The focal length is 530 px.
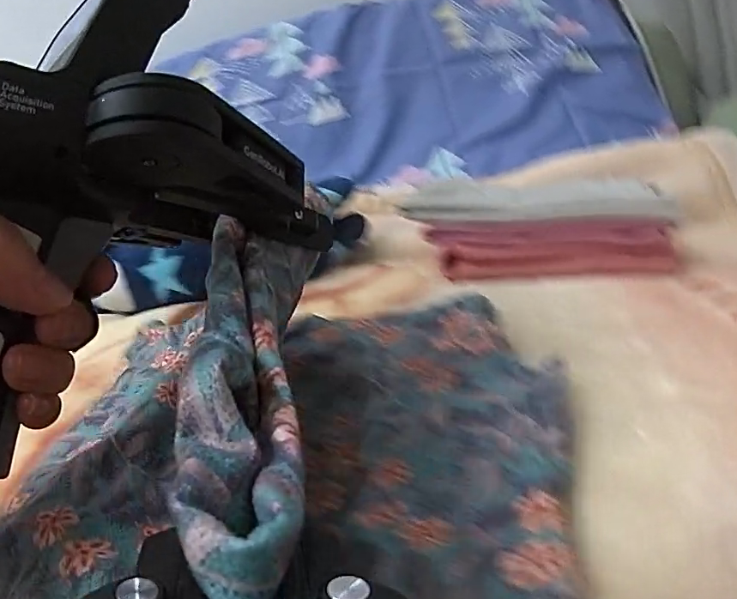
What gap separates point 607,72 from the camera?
3.398 ft

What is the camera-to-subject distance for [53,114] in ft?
0.35

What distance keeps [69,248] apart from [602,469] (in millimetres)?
229

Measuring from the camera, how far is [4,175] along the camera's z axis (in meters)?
0.10

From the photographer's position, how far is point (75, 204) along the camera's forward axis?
4.91 inches

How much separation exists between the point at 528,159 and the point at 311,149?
1.495ft

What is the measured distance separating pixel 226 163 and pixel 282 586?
0.346 ft

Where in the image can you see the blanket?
[721,483]

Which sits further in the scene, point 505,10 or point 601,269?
point 505,10

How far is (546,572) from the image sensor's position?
6.09 inches

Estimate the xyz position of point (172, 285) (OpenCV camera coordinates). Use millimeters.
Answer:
(-177, -15, 457)

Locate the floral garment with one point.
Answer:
(241, 415)

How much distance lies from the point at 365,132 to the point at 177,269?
2.400 ft

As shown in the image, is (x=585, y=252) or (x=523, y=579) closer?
(x=523, y=579)

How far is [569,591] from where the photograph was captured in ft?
0.48

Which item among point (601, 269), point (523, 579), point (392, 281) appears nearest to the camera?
point (523, 579)

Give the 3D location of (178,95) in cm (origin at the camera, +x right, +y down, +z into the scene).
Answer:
(-4.6, -5.4, 12.2)

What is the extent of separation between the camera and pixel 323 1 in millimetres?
1193

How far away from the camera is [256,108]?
1.10 meters
